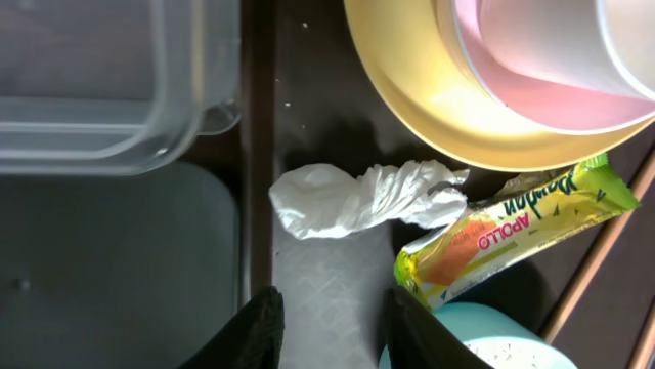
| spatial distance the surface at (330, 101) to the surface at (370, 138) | 30mm |
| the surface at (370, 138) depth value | 182mm |
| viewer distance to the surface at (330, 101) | 176mm |
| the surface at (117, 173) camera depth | 178mm |
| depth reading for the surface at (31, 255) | 191mm |
